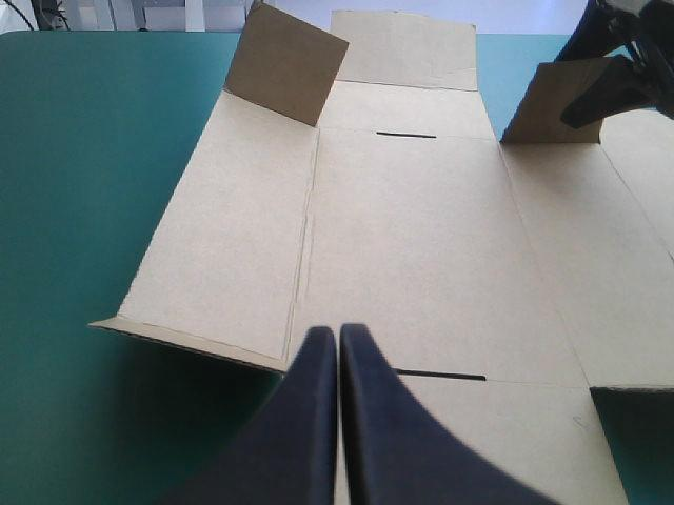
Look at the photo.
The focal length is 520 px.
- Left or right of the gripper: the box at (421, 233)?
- right
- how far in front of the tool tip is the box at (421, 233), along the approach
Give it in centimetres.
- 28.1 cm
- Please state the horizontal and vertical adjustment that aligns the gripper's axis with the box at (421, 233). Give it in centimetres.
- 7.1 cm right and 7.8 cm down
